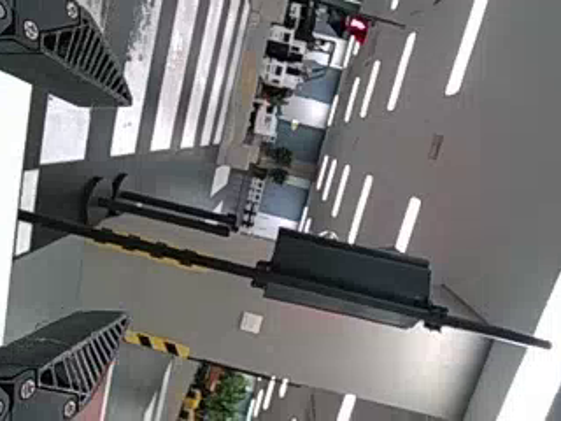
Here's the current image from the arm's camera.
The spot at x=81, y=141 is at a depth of 202.6 centimeters.
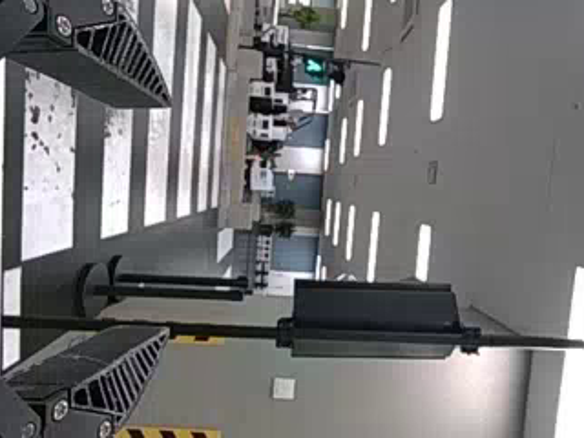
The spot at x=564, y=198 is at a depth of 216.8 centimeters.
